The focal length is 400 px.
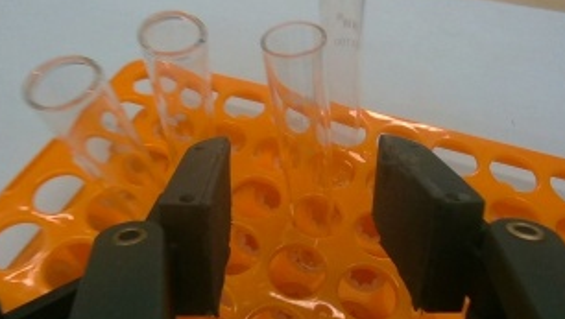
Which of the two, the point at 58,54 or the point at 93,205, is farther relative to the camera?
the point at 58,54

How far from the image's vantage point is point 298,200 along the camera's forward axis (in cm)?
14.3

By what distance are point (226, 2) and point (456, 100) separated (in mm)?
193

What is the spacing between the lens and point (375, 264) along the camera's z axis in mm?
127

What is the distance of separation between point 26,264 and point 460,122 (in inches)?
9.09

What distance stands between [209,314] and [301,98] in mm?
58

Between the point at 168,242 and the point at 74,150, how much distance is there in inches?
1.29

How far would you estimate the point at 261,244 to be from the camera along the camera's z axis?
5.13 inches

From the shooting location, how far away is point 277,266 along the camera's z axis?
0.13 meters

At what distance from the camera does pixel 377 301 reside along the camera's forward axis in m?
0.12

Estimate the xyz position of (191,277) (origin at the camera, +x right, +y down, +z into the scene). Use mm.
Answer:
(-18, 23, 76)

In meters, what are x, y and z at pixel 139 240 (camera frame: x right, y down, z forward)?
(-0.025, 0.014, 0.070)

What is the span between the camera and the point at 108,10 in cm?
31.4

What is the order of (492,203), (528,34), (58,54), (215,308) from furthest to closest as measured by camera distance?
1. (528,34)
2. (58,54)
3. (492,203)
4. (215,308)

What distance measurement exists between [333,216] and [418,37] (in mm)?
214

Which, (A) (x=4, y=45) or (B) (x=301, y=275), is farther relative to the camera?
(A) (x=4, y=45)

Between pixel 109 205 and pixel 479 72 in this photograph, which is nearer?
pixel 109 205

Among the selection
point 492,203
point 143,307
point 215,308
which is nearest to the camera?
point 143,307

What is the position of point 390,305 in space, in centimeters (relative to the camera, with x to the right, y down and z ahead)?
(3.3, 4.4, 12.0)

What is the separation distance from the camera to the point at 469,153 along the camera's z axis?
16.5 cm

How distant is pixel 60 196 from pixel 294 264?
0.289 feet

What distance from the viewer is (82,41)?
286 millimetres

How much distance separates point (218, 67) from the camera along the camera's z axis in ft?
0.89
